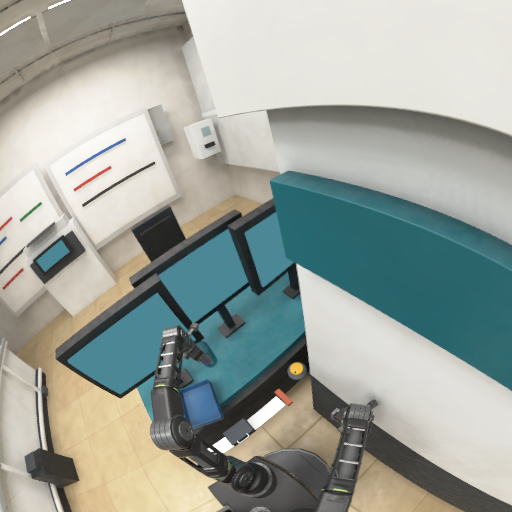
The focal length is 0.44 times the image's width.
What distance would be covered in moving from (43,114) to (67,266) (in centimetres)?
252.4

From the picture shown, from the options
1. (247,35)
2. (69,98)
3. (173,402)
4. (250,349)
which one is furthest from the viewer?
(69,98)

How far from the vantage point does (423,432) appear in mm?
386

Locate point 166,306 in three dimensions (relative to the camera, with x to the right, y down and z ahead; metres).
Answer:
(-0.366, 0.207, 0.863)

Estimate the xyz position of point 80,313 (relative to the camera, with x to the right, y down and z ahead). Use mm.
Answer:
(-3092, 1013, 3065)

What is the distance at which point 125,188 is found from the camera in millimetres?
3208

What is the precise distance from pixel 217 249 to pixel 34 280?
397.8 centimetres

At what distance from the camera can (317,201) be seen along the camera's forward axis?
25.9 centimetres

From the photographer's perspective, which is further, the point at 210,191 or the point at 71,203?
the point at 210,191

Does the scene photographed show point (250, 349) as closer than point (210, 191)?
Yes

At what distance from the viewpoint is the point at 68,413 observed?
1650 millimetres

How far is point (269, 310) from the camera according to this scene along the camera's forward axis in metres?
1.439

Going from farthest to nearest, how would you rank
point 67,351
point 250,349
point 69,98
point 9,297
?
point 9,297, point 69,98, point 250,349, point 67,351

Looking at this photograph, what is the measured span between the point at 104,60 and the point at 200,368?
14.655 ft

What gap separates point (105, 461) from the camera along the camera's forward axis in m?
1.234

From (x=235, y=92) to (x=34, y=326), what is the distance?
17.726ft

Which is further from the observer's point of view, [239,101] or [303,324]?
[303,324]

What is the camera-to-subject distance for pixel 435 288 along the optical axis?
0.181 m

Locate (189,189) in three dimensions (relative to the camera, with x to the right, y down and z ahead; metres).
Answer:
(-1.302, -1.302, 4.177)

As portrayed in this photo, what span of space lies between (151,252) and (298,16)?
2367 millimetres

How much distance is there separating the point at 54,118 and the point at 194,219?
3364mm

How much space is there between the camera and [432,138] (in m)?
0.139

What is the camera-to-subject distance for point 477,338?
0.492ft
